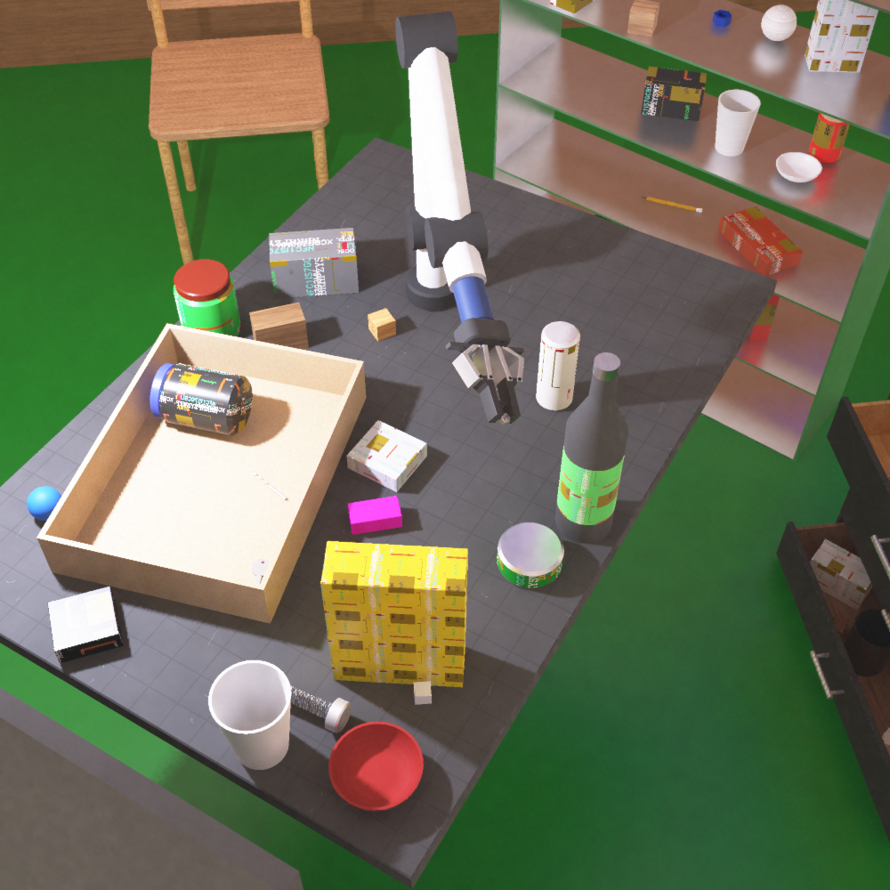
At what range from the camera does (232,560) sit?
1.54 m

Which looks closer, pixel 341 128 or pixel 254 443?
pixel 254 443

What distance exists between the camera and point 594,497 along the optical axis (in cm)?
148.8

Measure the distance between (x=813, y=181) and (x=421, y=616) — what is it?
1524 millimetres

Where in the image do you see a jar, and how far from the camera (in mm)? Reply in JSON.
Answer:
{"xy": [201, 398], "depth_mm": 1623}

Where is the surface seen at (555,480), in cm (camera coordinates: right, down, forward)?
(15.3, 4.8, 163.1)

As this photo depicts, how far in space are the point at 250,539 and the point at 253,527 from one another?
2.1cm

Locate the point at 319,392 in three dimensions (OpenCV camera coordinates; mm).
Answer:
(-183, -78, 1735)

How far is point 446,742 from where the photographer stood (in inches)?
54.10

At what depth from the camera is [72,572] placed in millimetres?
1515

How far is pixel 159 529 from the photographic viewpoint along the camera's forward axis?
1.57 m

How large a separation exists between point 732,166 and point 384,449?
3.928 ft

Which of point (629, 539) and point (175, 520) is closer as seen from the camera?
point (175, 520)

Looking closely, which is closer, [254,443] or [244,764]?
[244,764]

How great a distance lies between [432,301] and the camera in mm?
1833

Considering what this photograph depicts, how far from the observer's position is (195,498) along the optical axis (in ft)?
5.26

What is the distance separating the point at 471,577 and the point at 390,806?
336 mm

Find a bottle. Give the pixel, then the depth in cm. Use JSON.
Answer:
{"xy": [593, 458], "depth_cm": 143.1}

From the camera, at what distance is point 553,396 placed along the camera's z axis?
5.541 ft
